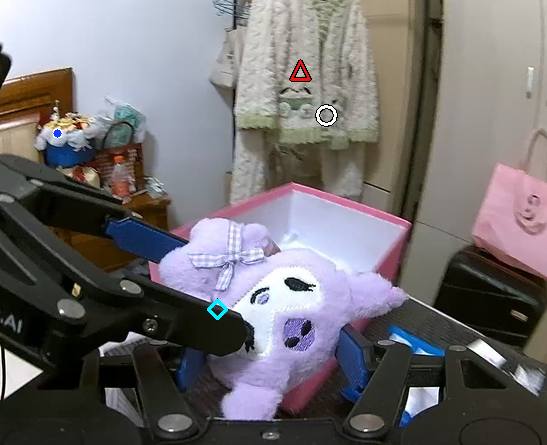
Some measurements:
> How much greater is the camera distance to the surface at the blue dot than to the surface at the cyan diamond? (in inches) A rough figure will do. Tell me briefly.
32 inches farther.
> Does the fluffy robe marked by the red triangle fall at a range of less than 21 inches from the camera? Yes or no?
no
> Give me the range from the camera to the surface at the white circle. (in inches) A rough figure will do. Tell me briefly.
Around 43 inches.
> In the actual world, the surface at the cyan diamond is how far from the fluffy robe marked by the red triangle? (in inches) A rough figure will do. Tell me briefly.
40 inches or so.
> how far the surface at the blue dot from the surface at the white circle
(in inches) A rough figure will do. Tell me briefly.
My estimate is 37 inches.
